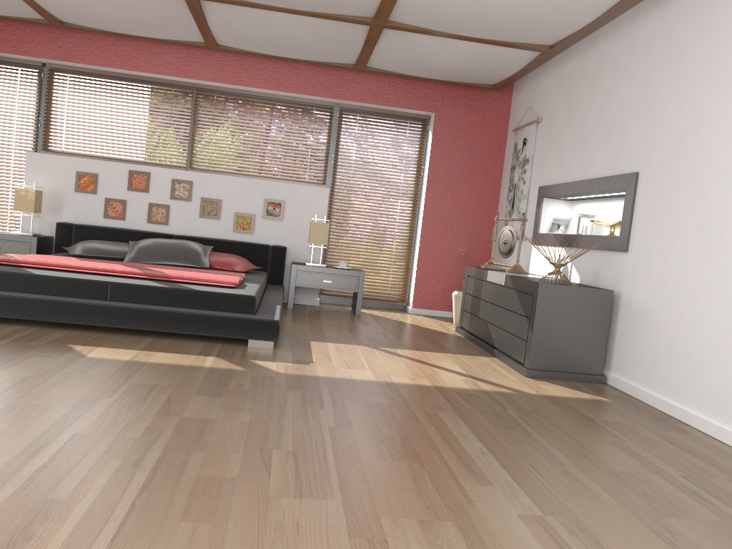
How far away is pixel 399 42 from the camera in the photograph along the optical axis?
5.16 m

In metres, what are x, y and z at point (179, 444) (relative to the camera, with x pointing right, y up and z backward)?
(-0.64, -0.59, -2.19)

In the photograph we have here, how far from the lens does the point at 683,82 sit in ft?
12.0

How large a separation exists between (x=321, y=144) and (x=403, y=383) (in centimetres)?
377

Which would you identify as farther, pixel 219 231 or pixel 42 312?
pixel 219 231

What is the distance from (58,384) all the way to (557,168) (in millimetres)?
4119

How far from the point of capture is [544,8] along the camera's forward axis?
4012 millimetres

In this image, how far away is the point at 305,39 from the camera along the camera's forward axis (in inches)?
207

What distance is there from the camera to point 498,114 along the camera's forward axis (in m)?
6.63

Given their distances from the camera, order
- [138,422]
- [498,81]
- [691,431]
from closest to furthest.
[138,422] → [691,431] → [498,81]

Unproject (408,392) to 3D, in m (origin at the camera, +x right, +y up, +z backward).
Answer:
(0.22, -0.61, -3.28)

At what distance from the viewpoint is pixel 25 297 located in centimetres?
380

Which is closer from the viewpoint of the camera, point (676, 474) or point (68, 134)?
point (676, 474)

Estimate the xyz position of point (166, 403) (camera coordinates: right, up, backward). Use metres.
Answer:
(-0.83, -0.54, -2.63)

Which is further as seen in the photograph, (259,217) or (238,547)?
(259,217)

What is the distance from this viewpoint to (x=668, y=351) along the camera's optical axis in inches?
139

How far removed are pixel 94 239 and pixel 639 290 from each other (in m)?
4.74

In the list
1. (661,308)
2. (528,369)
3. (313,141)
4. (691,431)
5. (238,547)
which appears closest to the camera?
(238,547)

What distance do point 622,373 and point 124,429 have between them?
3.00 metres

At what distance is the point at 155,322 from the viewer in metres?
3.89

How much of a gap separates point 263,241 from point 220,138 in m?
1.17

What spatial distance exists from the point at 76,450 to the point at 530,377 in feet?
9.20

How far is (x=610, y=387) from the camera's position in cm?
402
